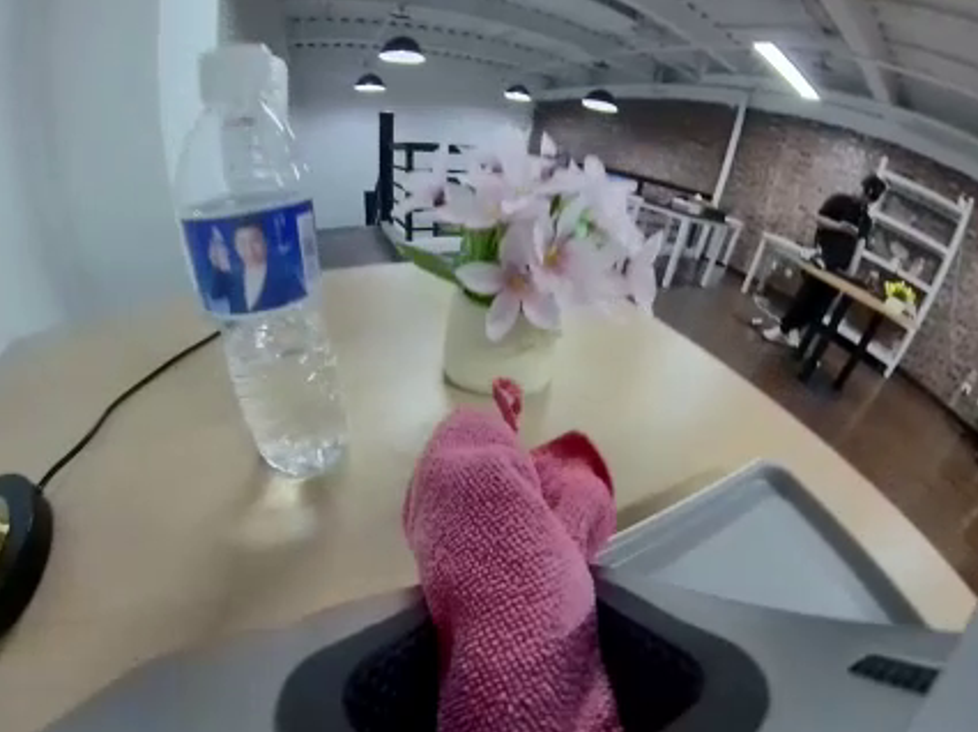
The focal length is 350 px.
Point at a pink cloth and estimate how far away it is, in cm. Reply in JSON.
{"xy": [530, 622], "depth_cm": 7.6}
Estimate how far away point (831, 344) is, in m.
2.809
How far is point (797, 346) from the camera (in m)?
2.461
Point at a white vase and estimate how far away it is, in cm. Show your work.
Pixel: (477, 360)
Endpoints: (445, 334), (548, 375)
Span in the image = sqrt((548 - 445)**2 + (375 - 334)**2) = 111 px
Real span ~ 9.4 cm
Distance = focal length * real span / span in the image = 350 * 9.4 / 111 = 29.6 cm
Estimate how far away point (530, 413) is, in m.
0.291
